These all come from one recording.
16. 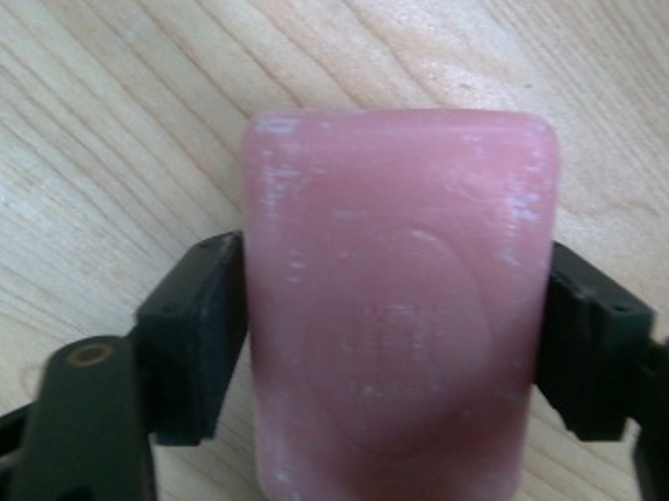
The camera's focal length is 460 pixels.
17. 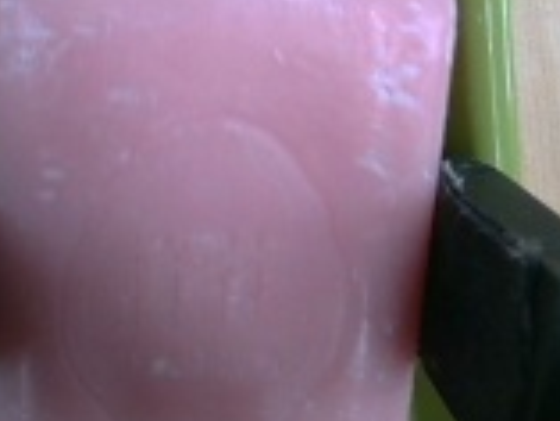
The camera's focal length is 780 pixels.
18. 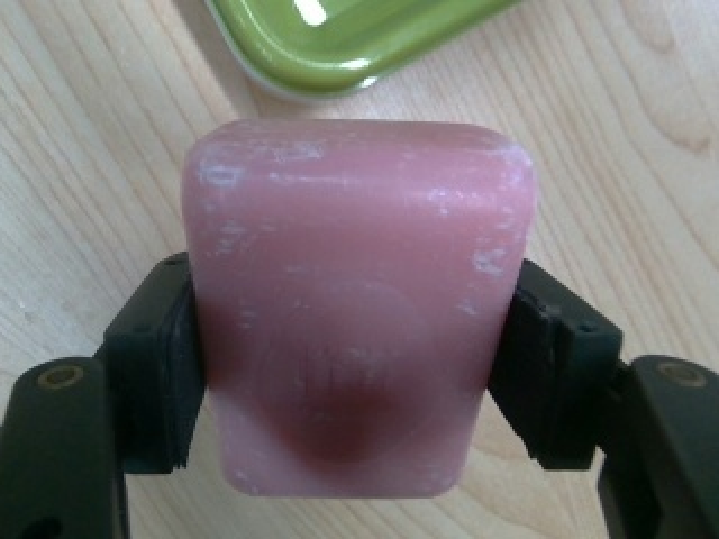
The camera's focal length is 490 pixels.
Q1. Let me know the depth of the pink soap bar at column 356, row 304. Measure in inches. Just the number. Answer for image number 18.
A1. 2.6

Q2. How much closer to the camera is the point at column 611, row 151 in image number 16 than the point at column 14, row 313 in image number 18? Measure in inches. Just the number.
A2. 1.7

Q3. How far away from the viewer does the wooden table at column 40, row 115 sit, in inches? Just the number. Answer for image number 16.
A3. 3.7

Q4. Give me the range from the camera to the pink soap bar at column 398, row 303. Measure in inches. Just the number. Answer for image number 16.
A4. 2.5

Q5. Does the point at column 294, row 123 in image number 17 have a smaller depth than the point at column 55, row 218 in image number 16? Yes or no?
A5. Yes.

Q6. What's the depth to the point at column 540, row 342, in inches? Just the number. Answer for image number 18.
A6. 2.8

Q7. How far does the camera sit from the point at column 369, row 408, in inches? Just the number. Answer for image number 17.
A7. 3.3

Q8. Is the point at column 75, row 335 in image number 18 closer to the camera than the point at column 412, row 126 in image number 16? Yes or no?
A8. No.

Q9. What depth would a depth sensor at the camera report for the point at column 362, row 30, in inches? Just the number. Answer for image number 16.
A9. 3.4

